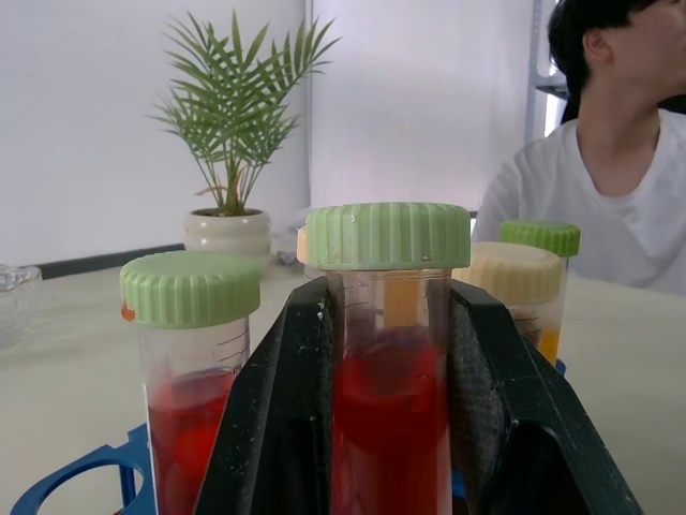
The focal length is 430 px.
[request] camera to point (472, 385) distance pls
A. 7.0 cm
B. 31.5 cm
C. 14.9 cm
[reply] A.
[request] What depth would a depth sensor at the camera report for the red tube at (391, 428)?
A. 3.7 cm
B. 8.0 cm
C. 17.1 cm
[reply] B.
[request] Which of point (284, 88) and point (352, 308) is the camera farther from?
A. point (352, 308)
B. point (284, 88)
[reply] B.
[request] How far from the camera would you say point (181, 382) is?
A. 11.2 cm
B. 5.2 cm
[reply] A.
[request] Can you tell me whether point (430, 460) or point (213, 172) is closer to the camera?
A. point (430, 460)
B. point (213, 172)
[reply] A.
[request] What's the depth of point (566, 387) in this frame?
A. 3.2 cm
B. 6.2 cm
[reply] B.
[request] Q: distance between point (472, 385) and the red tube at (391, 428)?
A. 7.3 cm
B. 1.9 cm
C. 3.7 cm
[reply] B.
